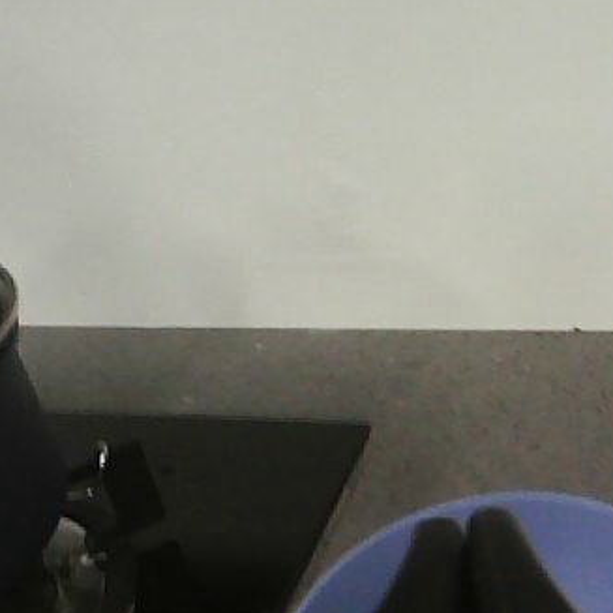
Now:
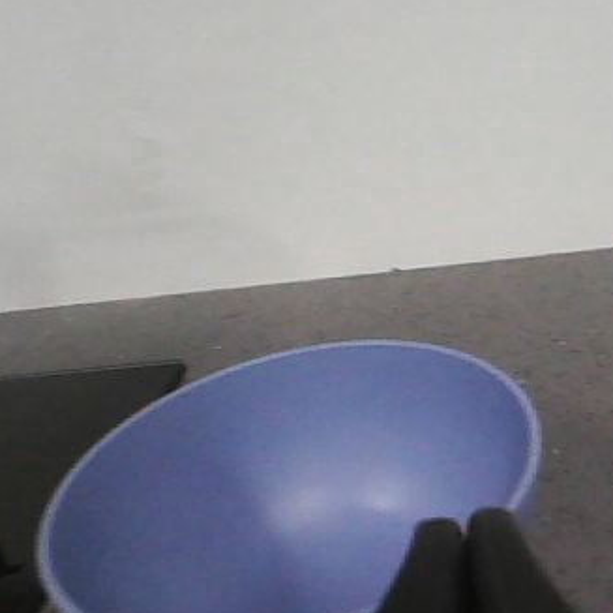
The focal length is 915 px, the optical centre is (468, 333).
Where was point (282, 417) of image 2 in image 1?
hidden
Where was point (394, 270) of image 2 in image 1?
[575, 330]
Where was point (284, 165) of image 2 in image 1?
[477, 220]
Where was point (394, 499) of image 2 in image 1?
out of view
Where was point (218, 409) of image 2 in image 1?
hidden
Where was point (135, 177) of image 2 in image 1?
[333, 219]
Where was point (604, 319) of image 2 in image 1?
out of view
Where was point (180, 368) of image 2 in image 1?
[366, 428]
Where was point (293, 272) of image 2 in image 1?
[474, 320]
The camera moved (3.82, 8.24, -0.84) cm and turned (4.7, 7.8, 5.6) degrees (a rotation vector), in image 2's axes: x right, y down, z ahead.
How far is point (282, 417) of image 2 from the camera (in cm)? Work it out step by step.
Same point in image 1: hidden, so can't triangulate
Depth ≈ 34.7 cm
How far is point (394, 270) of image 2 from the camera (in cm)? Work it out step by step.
Same point in image 1: (575, 330)
Lens distortion: small
With the camera's turn undone = (575, 330) rotated by (-4.7, -7.8, -5.6) degrees = (453, 401)
Shift in y = 401 - 270 = 131 px
Pixels from centre = 401 - 333 = 68 px
Depth = (focal length × move down - pixels from centre × move ahead) / shift = (915 × 8.24 - 68 × (-0.84)) / 131 = (7539.6 - (-57.12)) / 131 = 7596.72 / 131 = 58.0 cm
